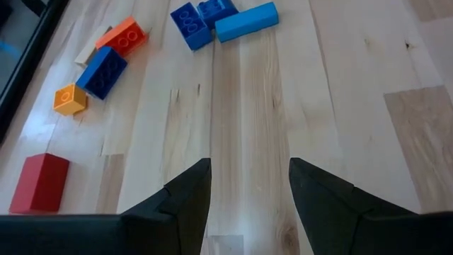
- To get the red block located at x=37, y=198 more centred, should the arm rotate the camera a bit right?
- no
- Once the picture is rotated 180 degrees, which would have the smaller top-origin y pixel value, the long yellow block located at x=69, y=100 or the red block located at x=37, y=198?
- the red block
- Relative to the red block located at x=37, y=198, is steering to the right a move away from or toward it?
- away from
